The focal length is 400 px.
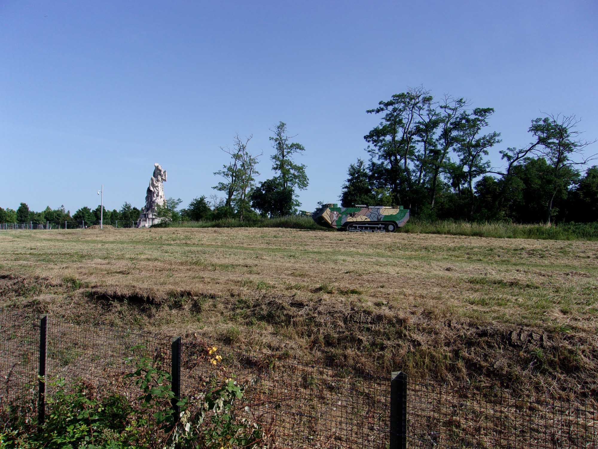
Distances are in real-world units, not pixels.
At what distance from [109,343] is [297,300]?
3098 millimetres

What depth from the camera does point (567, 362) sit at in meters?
4.88

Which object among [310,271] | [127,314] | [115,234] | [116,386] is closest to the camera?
[116,386]

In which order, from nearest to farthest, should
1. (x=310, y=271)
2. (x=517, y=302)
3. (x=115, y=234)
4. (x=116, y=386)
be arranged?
(x=116, y=386) → (x=517, y=302) → (x=310, y=271) → (x=115, y=234)

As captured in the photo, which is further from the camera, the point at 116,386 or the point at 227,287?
the point at 227,287

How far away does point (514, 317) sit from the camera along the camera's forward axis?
5848 mm

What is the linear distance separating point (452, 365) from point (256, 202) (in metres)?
39.1

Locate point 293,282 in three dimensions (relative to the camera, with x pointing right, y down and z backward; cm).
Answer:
(-11, 124, -848)

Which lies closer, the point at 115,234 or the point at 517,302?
the point at 517,302

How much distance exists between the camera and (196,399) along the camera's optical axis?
3730 millimetres

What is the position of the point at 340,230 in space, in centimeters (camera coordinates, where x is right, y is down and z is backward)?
(289, 39, -2778)

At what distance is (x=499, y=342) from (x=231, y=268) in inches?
279

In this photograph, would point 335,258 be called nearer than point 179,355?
No

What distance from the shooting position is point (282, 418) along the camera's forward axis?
4344mm

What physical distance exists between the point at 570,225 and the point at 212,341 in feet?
82.7

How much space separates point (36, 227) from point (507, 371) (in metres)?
65.6

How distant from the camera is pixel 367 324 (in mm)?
6148

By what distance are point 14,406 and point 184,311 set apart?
10.5ft

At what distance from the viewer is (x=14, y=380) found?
5656 millimetres

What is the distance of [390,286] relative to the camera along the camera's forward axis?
804cm

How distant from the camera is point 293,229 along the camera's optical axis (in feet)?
99.1

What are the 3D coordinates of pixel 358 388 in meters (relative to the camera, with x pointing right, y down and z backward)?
(0.73, 2.00, -4.87)

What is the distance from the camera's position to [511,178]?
3416cm
